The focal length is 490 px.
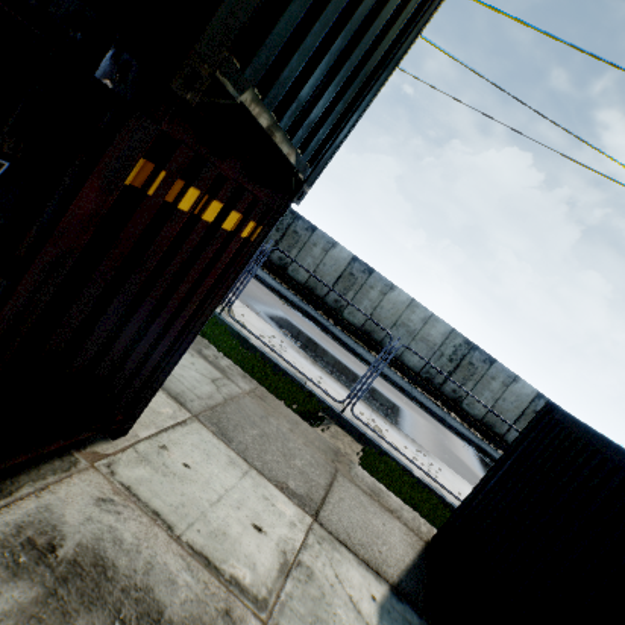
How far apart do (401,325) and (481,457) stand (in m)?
7.30

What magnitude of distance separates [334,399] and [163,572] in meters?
7.53

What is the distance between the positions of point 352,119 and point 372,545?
5.36 meters

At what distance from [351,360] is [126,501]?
52.0 ft

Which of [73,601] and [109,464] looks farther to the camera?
[109,464]

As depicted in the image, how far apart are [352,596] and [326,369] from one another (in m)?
10.2

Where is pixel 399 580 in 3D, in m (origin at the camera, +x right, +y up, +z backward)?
(1.13, -3.44, -6.18)

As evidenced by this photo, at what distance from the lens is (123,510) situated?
4176mm

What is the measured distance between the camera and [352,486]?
788 cm

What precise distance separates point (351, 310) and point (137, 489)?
20.5 m

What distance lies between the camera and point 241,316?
13.2 m

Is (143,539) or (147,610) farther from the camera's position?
(143,539)

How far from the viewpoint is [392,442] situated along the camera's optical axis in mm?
11574

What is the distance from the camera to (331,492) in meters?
7.16

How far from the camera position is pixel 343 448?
9.79m

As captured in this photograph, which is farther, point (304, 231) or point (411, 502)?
point (304, 231)

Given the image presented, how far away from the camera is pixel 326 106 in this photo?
3.99 m

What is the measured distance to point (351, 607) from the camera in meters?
5.03

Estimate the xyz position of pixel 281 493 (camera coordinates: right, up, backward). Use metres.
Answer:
(-0.39, -2.32, -6.17)

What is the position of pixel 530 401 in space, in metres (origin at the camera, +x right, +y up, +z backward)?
(10.36, -4.23, -22.88)

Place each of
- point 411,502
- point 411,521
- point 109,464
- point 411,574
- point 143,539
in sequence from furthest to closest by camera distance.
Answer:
1. point 411,502
2. point 411,521
3. point 411,574
4. point 109,464
5. point 143,539

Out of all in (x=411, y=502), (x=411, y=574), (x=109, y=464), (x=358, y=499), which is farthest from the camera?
(x=411, y=502)

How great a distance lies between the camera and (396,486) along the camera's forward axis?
925 cm
